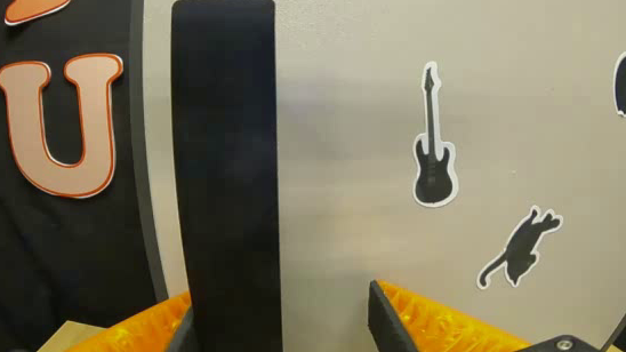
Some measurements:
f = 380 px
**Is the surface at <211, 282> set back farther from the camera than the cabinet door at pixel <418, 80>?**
no

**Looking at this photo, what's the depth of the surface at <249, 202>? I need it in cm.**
10.9 centimeters

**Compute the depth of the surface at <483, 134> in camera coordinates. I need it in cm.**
14.9 centimeters

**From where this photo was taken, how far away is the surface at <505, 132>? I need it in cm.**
15.1 centimeters

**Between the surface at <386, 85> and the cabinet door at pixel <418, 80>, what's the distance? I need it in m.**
0.014 meters

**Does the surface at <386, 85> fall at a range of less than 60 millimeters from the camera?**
no

